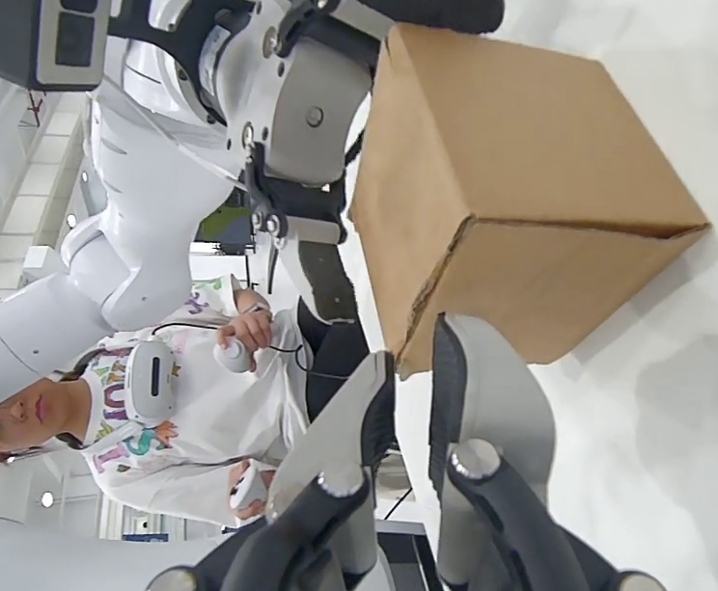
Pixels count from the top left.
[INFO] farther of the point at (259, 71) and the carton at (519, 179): the point at (259, 71)
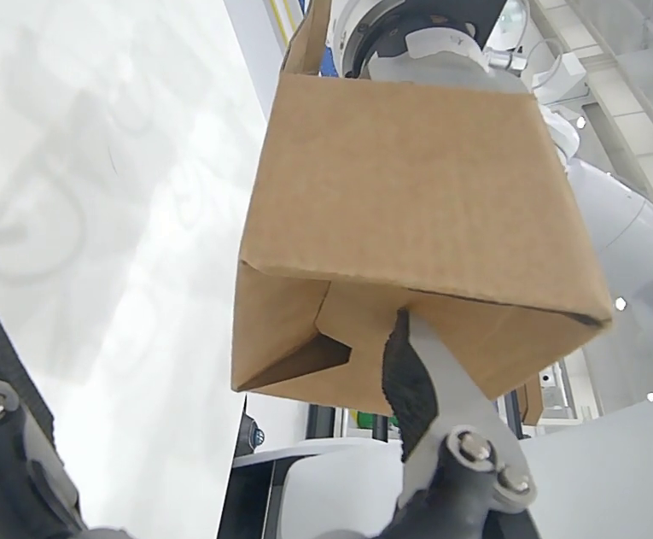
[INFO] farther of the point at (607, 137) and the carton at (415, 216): the point at (607, 137)
